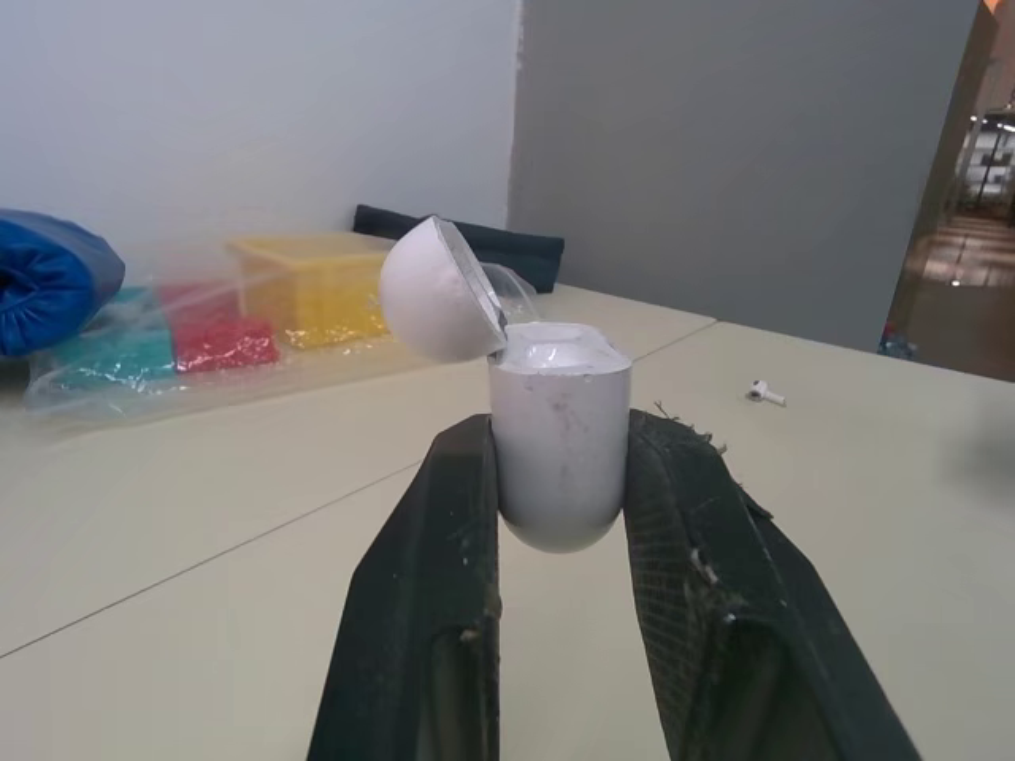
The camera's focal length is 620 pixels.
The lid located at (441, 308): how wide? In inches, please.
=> My estimate is 0.6 in.
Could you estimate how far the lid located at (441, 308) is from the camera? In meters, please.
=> I'd say 0.082 m.
